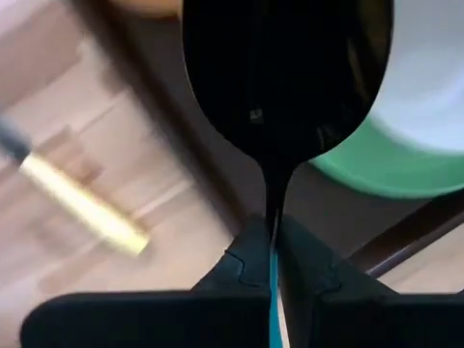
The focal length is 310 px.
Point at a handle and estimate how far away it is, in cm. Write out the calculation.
Position in the image: (114, 227)
Endpoints: (22, 162), (143, 248)
Apparent size = √((143 - 22)² + (248 - 162)²) = 148 px
Actual size ≈ 11.1 cm
Depth = focal length × actual size / apparent size = 310 × 11.1 / 148 = 23.2 cm
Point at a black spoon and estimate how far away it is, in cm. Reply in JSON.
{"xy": [286, 57], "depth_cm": 7.8}
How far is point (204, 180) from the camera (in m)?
0.24
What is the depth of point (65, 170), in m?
0.24
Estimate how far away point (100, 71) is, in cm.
22.8
